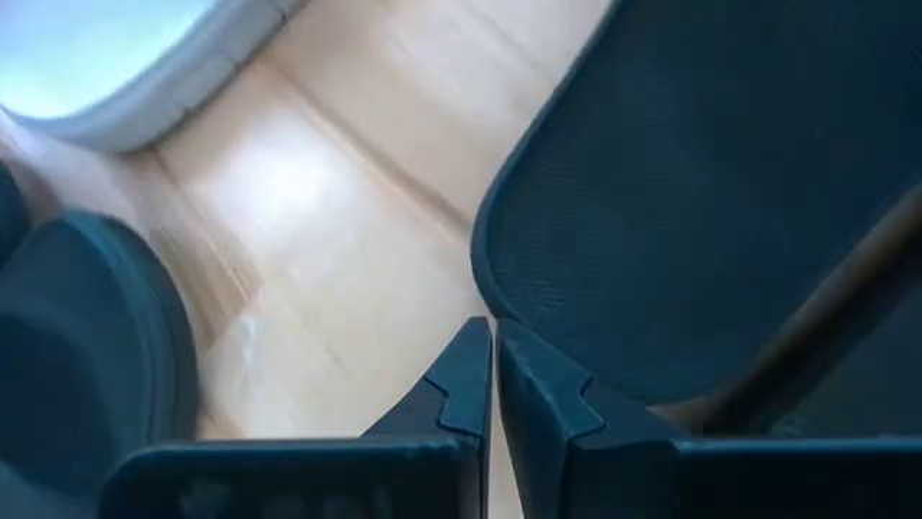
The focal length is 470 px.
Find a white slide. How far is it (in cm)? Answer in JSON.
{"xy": [113, 64], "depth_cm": 16.1}
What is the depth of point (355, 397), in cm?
15.3
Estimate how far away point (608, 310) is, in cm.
12.0
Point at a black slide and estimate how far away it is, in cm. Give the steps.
Position in the image: (715, 159)
Endpoints: (573, 67), (846, 253)
Span in pixels = √((846 − 573)² + (253 − 67)²) = 330 px
Real span ≈ 8.5 cm
Depth = focal length × real span ÷ span in pixels = 470 × 8.5 ÷ 330 = 12.1 cm
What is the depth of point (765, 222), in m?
0.12
